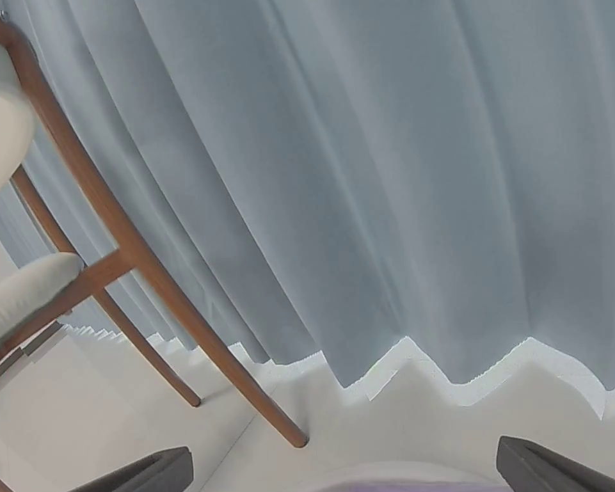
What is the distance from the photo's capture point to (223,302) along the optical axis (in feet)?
2.11

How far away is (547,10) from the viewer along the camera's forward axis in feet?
0.68

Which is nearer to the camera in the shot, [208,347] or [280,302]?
[208,347]

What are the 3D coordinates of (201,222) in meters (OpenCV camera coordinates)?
(-0.180, -0.042, 0.555)

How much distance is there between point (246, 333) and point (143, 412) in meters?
0.42

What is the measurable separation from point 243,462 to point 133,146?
0.58m

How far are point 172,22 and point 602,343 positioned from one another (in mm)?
635

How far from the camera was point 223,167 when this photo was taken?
0.42 meters

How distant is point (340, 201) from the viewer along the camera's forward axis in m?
0.46

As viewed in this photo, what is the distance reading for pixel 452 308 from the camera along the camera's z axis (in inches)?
14.82

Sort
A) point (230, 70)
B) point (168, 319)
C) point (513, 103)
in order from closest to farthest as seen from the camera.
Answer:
1. point (513, 103)
2. point (230, 70)
3. point (168, 319)

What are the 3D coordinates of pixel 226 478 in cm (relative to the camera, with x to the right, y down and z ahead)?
(-15.1, 39.7, 48.6)

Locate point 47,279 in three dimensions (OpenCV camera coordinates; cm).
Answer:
(-27.4, 2.7, 30.0)

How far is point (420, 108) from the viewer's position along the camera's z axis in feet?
0.98

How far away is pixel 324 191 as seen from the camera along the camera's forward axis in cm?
44.8

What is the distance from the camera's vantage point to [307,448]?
0.47 metres

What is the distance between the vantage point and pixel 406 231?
1.142ft

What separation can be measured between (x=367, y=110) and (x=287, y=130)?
139 millimetres

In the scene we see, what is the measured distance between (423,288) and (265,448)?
398 mm

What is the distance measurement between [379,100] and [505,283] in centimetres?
26.1

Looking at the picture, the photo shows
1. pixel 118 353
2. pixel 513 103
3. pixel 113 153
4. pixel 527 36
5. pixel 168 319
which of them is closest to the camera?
pixel 527 36

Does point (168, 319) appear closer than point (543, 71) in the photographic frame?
No

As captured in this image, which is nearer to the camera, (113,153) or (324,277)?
(324,277)
